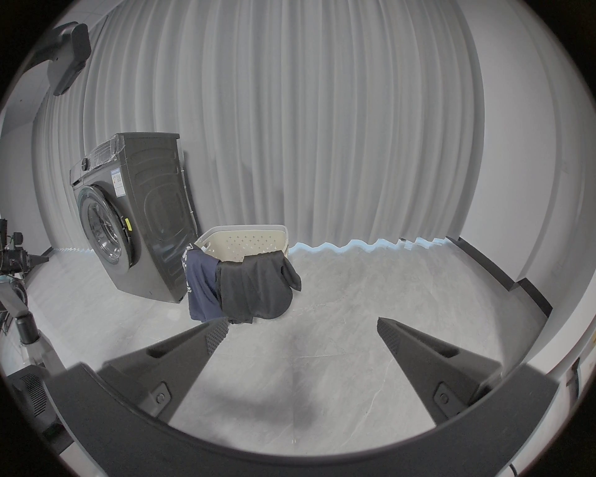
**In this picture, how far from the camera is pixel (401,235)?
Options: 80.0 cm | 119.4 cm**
119.4 cm

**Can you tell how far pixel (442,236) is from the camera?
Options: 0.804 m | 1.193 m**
1.193 m

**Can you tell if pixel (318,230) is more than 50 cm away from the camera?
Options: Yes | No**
Yes

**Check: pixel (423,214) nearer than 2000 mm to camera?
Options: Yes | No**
Yes

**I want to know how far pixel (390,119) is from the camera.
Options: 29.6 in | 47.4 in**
29.6 in

